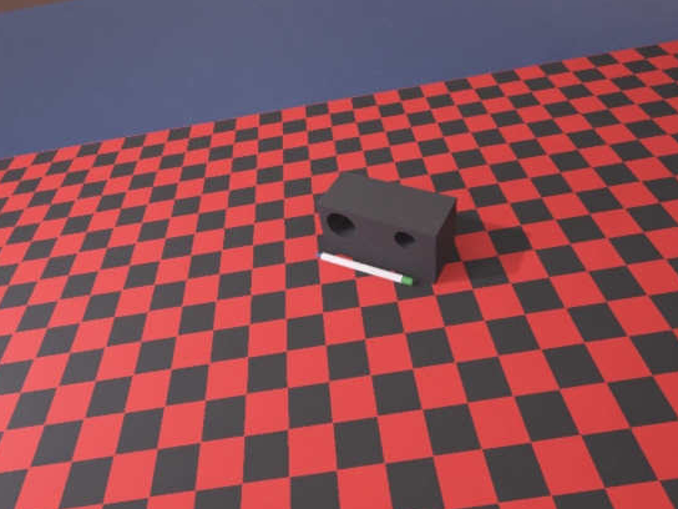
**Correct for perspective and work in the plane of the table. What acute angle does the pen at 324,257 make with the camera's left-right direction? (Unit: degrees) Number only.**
27

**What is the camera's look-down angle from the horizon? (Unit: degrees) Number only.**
47

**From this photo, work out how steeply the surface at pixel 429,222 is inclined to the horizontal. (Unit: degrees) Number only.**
0

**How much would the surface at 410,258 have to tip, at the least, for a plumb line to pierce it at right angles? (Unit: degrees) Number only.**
90

